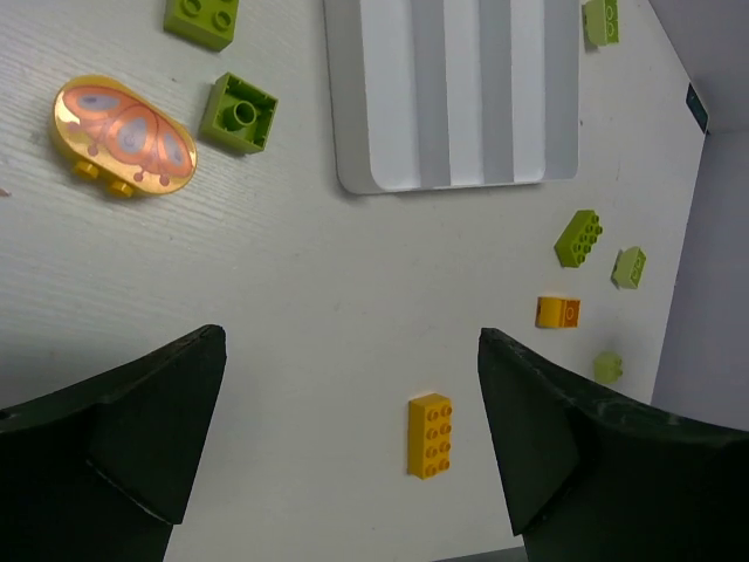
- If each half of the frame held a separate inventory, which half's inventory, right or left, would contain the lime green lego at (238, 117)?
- left
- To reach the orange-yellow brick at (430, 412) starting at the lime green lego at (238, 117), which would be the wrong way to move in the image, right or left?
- left
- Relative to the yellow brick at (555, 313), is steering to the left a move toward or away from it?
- away from
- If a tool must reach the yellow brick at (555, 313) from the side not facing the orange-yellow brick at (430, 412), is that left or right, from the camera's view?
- right
